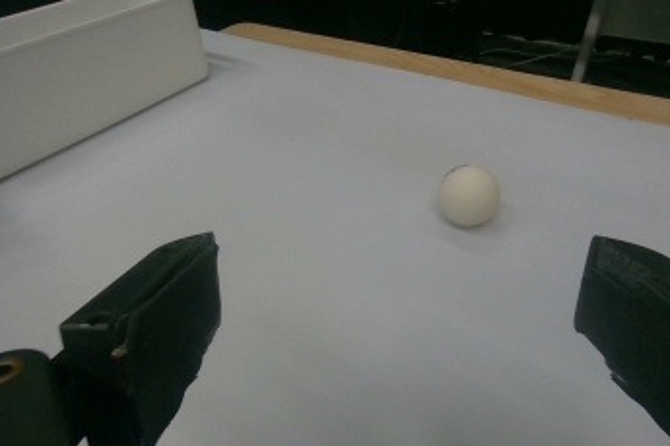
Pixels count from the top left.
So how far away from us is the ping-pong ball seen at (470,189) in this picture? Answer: ~10.4 in
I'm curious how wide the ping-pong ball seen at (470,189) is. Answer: ~1.5 in
